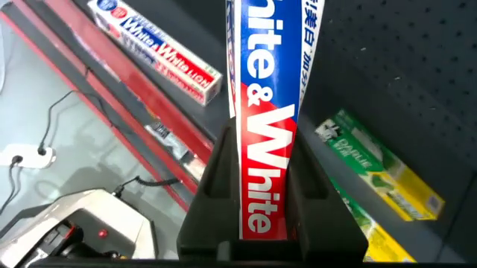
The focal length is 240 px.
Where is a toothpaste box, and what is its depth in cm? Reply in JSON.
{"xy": [123, 23], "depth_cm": 34.1}
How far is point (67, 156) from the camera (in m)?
1.17
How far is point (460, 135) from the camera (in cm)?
39.2
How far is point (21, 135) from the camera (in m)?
1.15
